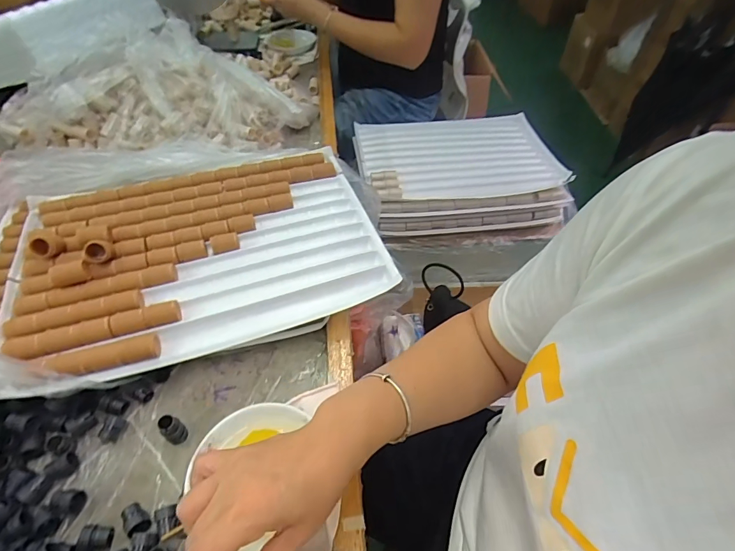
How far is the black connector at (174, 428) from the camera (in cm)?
42.2
